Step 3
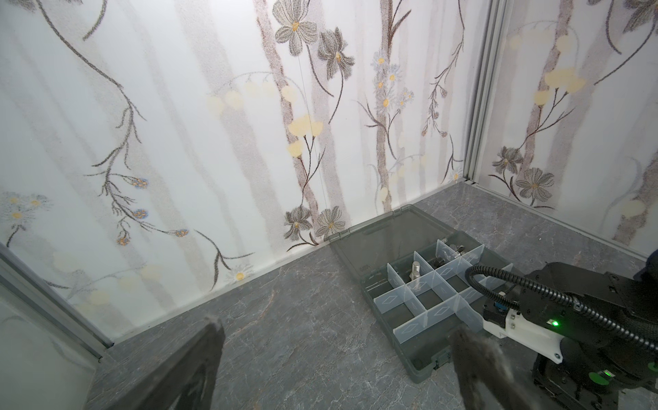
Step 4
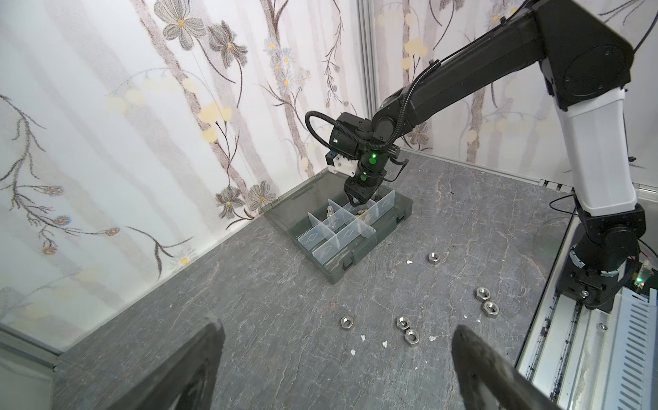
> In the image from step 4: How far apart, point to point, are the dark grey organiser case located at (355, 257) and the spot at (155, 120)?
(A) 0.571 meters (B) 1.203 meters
A
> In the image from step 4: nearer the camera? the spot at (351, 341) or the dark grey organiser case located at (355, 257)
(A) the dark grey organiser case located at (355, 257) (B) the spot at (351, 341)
B
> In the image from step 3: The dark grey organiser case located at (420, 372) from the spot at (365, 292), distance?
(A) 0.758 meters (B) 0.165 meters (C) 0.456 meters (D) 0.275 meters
B
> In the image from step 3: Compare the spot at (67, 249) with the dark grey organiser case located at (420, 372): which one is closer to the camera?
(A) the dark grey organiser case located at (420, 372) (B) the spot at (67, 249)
A
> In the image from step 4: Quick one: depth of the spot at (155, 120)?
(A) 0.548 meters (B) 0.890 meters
A
